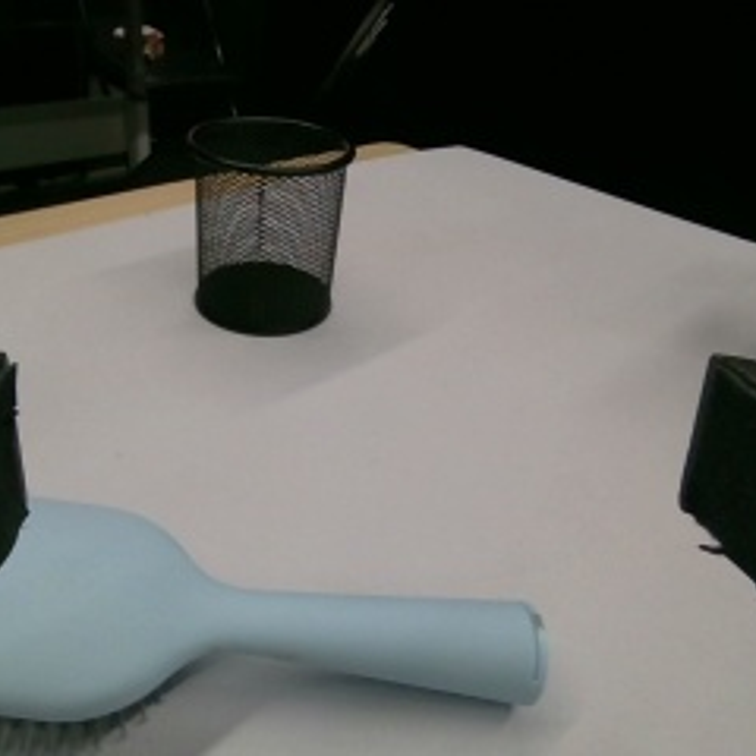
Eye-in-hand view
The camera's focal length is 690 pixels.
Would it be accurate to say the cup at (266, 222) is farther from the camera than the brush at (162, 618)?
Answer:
yes
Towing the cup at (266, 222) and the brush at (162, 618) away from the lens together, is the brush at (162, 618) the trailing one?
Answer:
yes
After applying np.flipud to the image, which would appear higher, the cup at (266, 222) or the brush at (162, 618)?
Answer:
the brush
